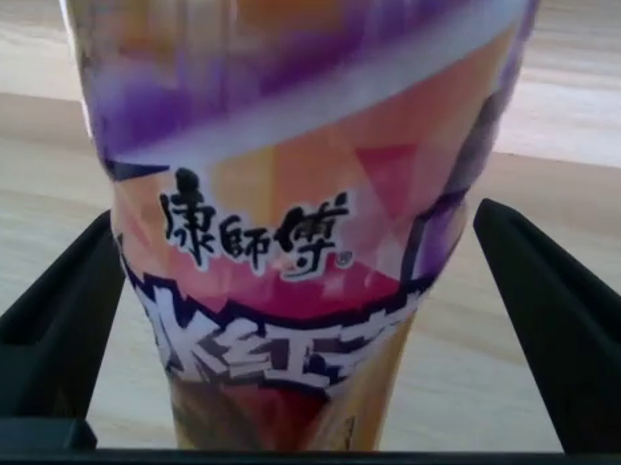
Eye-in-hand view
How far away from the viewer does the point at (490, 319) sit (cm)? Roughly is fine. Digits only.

23

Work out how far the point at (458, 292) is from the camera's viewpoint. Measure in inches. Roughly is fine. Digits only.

10

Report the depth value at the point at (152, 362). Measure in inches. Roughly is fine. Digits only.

8

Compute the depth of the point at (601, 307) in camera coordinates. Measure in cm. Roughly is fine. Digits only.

9

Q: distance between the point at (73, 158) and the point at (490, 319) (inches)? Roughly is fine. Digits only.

15

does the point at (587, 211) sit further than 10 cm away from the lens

yep

